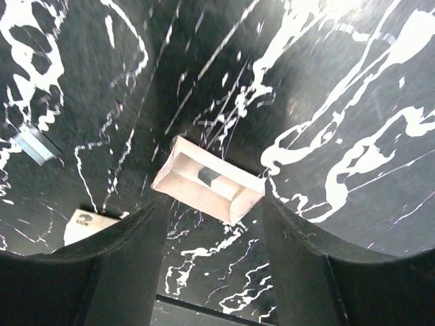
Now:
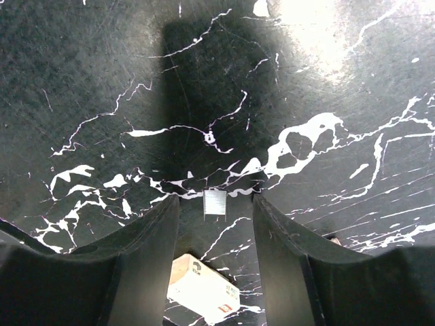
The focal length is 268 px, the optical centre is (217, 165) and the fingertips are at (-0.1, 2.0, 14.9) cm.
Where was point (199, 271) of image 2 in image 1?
[88, 222]
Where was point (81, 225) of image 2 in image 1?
out of view
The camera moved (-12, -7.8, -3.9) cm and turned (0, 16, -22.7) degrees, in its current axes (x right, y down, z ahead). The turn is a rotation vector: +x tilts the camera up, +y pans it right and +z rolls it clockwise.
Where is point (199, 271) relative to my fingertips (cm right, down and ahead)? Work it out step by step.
Same point in image 1: (88, 222)
Lens distortion: small
Corrected for the turn = (88, 222) rotated by (0, -16, 22.7) degrees = (-36, 152)
Shift in x = -36 - 199 = -235 px
Pixels from centre = -36 - 217 = -253 px
Depth = (focal length * move right - pixels from centre * move ahead) / shift = (268 * (-12) - (-253) * (-3.9)) / (-235) = (-3216 - 986.7) / (-235) = -4202.7 / (-235) = 17.9 cm
Right of the camera = (x - centre x) * depth / focal length = (199 - 217) * 17.9 / 268 = -1.2 cm
Down from the camera = (y - centre y) * depth / focal length = (271 - 165) * 17.9 / 268 = 7.1 cm
From the fingertips = (right, down, depth) - fingertips = (-1.2, 7.1, 17.9) - (-0.1, 2.0, 14.9) = (-1.1, 5.1, 3.0) cm
Between the fingers? no
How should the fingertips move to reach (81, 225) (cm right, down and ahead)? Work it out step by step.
Same point in image 1: out of view, so can't triangulate
Depth by eye ~ 17.1 cm
Right of the camera = (x - centre x) * depth / focal length = (81 - 217) * 17.1 / 268 = -8.7 cm
Down from the camera = (y - centre y) * depth / focal length = (225 - 165) * 17.1 / 268 = 3.8 cm
From the fingertips = (right, down, depth) - fingertips = (-8.7, 3.8, 17.1) - (-0.1, 2.0, 14.9) = (-8.6, 1.8, 2.2) cm
Between the fingers? no
